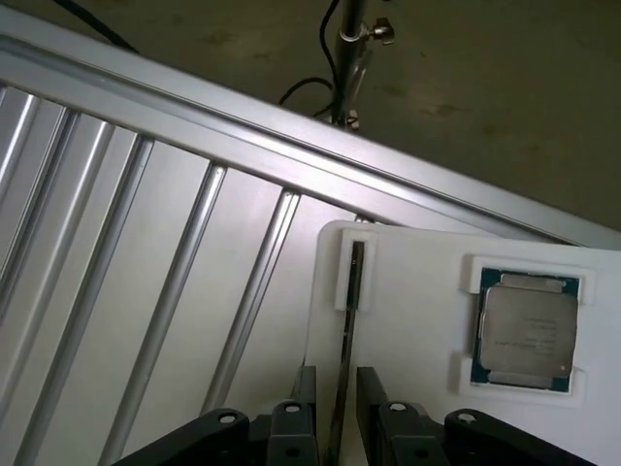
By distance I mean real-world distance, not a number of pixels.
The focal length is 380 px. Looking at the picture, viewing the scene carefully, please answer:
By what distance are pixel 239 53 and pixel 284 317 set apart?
1.053 meters

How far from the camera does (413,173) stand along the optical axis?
0.194 meters

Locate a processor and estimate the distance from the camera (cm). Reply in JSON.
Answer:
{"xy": [523, 333], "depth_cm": 17.2}

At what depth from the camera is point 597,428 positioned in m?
0.182

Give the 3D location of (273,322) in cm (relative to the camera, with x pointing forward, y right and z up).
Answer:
(19.3, -1.9, -4.3)

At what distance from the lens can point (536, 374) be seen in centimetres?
17.2

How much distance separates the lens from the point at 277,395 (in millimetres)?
192

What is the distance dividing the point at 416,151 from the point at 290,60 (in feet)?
1.433

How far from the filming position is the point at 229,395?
19.2cm

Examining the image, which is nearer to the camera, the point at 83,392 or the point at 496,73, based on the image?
the point at 83,392

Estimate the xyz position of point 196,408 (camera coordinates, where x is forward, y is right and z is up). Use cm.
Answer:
(19.2, -5.7, -8.6)

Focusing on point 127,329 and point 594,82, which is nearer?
point 127,329

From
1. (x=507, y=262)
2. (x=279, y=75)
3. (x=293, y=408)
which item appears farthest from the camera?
(x=279, y=75)

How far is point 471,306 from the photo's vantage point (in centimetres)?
18.2

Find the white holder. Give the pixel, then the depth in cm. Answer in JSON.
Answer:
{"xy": [417, 387], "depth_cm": 18.3}

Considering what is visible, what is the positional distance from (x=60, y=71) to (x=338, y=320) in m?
0.192

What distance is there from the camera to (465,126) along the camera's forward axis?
3.507 feet

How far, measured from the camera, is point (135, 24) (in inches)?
41.92

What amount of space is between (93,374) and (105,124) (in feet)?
0.417
